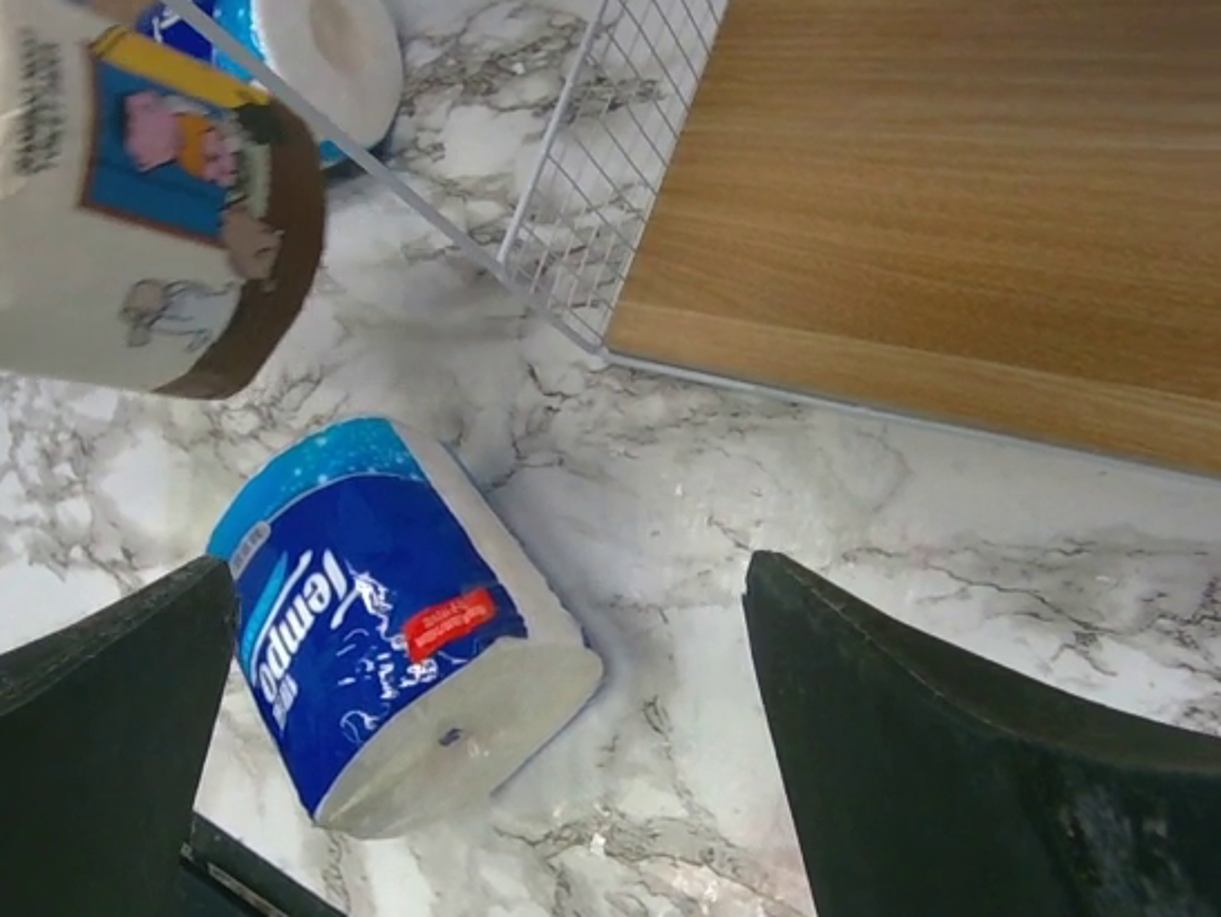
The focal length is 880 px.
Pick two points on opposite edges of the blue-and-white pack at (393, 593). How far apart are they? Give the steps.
Real size ≈ 9.0 cm
Edge pixels: (240, 664), (482, 553)
Apparent size = √((482 − 240)² + (664 − 553)²) = 266 px
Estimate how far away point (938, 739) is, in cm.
8.0
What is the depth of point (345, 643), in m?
0.265
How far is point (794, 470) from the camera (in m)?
0.312
